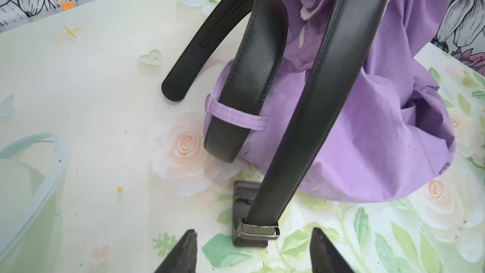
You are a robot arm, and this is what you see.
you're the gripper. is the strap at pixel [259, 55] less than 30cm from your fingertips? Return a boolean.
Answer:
True
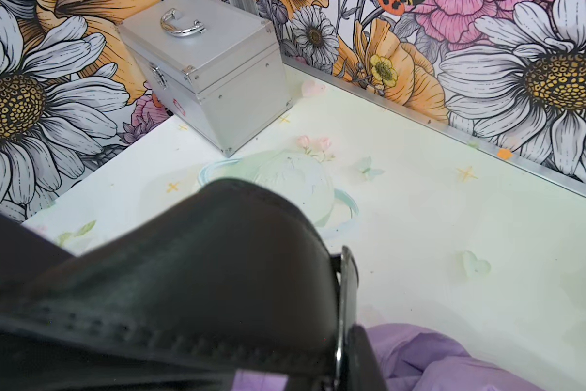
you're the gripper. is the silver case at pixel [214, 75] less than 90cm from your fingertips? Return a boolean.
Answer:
True
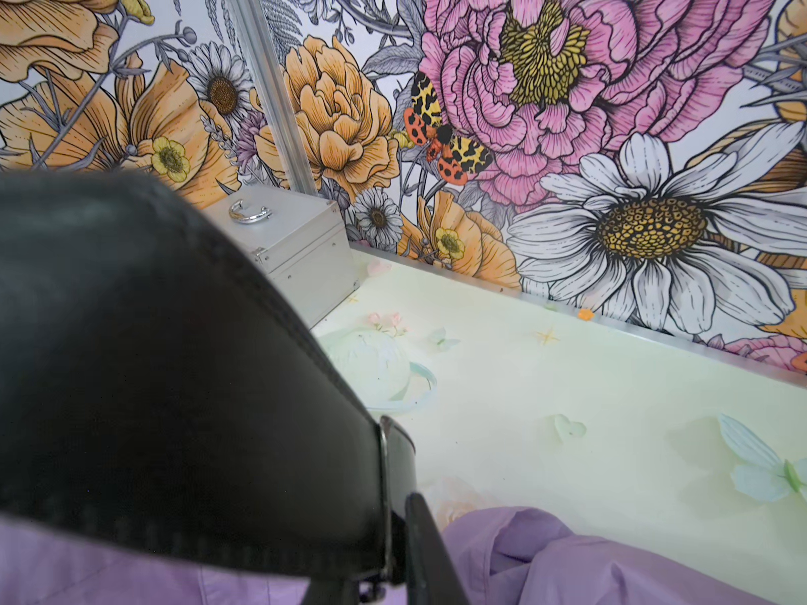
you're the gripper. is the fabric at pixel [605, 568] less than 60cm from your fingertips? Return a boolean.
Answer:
True
